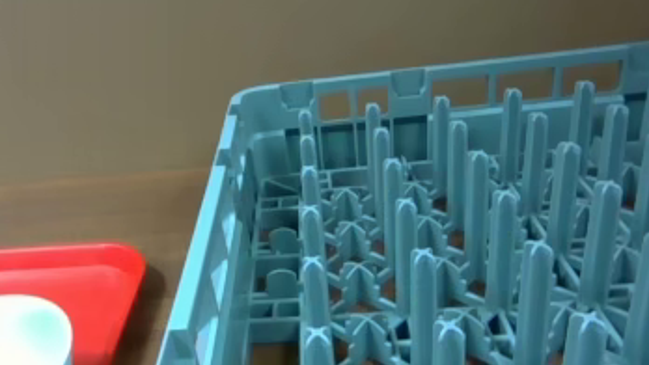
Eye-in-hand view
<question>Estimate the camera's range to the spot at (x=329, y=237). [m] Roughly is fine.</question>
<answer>0.45</answer>
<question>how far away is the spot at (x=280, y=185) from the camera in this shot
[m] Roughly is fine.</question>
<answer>0.53</answer>
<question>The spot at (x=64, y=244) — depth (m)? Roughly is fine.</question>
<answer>0.50</answer>
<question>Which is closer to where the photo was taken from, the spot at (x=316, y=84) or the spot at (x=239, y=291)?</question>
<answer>spot at (x=239, y=291)</answer>
